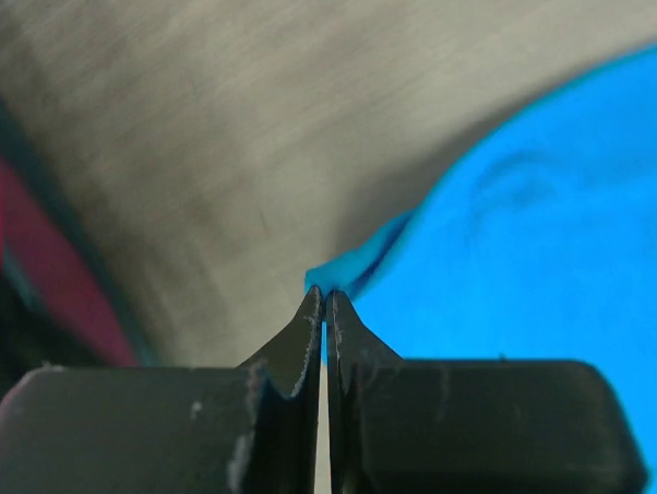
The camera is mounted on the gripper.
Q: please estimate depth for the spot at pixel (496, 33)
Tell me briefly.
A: The depth is 6.7 inches.
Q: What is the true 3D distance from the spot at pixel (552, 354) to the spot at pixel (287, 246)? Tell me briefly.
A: I'd say 5.5 inches.
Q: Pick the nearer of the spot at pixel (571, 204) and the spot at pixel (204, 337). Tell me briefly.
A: The spot at pixel (571, 204) is closer.
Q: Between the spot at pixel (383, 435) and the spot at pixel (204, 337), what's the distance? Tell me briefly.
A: Just about 8.7 inches.
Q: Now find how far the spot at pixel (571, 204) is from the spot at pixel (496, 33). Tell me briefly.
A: It comes to 3.1 inches.
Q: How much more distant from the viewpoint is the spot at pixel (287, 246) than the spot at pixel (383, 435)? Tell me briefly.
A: 7.2 inches behind.
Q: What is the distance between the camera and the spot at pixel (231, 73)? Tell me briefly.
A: 7.7 inches, roughly.
